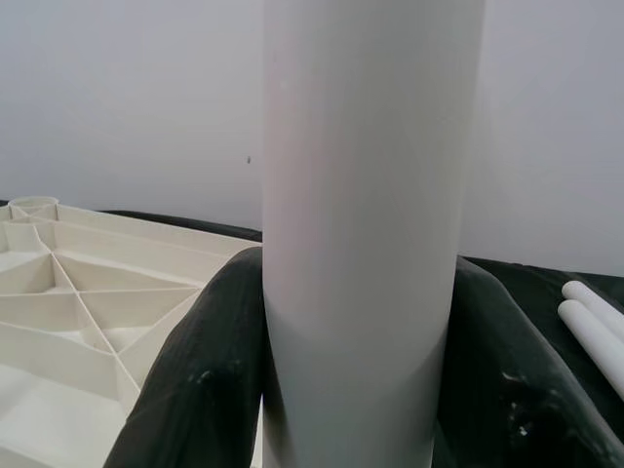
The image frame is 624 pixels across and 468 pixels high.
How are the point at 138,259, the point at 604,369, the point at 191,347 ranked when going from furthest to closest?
the point at 138,259 > the point at 604,369 > the point at 191,347

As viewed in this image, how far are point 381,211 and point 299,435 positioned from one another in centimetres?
4.1

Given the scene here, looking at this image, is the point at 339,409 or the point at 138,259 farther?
the point at 138,259

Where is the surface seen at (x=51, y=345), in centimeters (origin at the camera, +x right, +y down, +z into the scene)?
(-16.8, 7.5, 25.3)

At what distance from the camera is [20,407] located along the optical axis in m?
0.228

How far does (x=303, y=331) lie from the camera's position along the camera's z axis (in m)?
0.064

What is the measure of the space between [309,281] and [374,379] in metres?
0.019

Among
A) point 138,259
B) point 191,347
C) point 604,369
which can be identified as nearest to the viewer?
point 191,347

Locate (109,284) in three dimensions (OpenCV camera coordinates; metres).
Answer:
(-0.172, 0.047, 0.336)

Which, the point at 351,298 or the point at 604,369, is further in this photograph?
the point at 604,369

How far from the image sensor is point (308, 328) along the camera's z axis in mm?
63

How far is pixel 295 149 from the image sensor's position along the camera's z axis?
0.198 feet

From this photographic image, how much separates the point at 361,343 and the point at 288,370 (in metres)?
0.014

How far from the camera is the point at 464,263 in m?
0.075

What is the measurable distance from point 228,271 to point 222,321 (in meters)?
0.014

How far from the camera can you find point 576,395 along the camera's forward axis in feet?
0.184

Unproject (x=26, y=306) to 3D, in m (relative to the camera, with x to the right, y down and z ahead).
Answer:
(-0.202, 0.055, 0.278)

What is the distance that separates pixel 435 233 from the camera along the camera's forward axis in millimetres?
61

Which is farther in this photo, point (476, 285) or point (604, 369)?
point (604, 369)

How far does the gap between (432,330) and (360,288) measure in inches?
0.63

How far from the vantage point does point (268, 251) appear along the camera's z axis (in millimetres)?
68

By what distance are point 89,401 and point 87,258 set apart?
0.223 m

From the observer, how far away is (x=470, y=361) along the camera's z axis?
6.3cm
